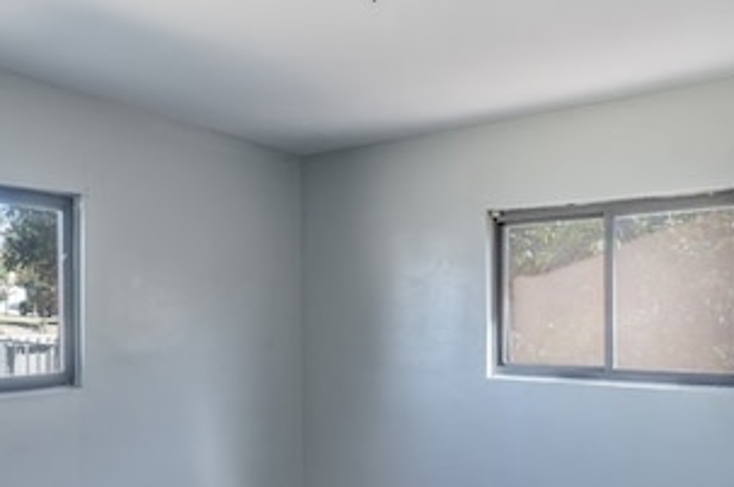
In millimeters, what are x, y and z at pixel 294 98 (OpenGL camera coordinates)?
(-348, 656, -3314)

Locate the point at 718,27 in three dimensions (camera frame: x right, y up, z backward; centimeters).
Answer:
(122, 73, -264)

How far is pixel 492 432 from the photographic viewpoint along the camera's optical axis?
358 cm

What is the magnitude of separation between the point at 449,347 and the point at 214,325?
1.32 metres

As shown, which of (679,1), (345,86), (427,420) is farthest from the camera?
(427,420)

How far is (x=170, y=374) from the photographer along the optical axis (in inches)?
138

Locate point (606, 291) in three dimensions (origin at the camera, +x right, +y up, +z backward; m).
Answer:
(1.15, -0.25, -3.41)

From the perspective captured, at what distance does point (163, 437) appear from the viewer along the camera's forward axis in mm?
3405

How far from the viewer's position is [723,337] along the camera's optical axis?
3118 millimetres

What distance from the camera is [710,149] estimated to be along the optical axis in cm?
316

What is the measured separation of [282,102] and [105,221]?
3.32 feet

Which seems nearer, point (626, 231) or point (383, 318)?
point (626, 231)

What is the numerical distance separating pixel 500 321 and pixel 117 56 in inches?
89.2

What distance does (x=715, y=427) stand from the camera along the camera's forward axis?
300 cm

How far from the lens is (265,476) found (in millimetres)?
4009

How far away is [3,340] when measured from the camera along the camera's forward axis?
2828 mm

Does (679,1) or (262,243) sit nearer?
(679,1)

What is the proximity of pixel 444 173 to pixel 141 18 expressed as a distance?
1935mm

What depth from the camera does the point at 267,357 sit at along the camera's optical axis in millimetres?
4148

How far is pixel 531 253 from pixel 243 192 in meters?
1.67

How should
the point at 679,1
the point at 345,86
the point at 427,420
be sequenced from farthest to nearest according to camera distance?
the point at 427,420 > the point at 345,86 > the point at 679,1

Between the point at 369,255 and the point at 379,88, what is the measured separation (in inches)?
47.8

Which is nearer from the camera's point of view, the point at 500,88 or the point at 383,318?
the point at 500,88
